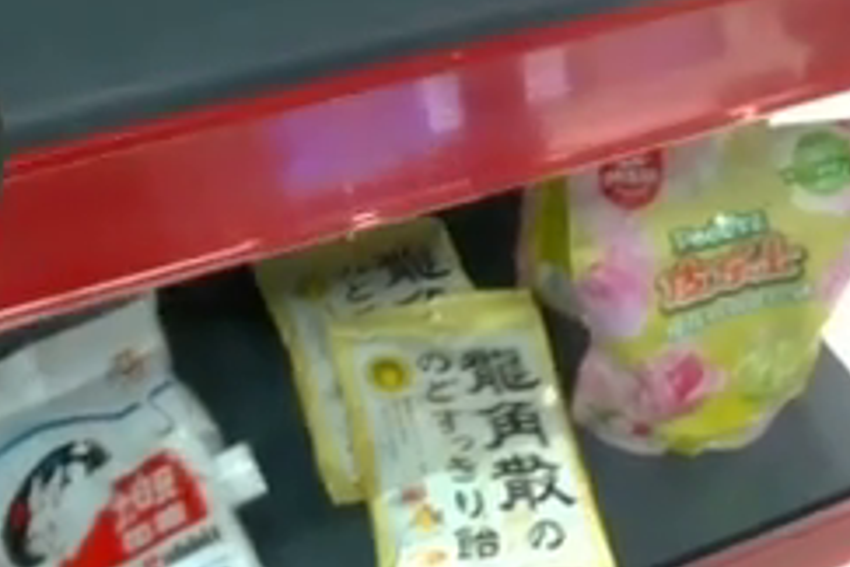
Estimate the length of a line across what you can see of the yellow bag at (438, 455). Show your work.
Actual size ≈ 12.4 cm
Endpoints: (363, 469), (573, 430)
Size in the image = √((573 - 363)² + (469 - 430)²) = 214 px
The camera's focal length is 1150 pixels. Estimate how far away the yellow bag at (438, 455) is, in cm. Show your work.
Distance from the camera = focal length × actual size / size in the image = 1150 × 12.4 / 214 = 66.6 cm
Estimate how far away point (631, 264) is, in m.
0.599
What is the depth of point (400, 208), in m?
0.297
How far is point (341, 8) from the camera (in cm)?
29.3
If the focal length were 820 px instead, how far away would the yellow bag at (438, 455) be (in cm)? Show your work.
Distance from the camera = focal length × actual size / size in the image = 820 × 12.4 / 214 = 47.5 cm
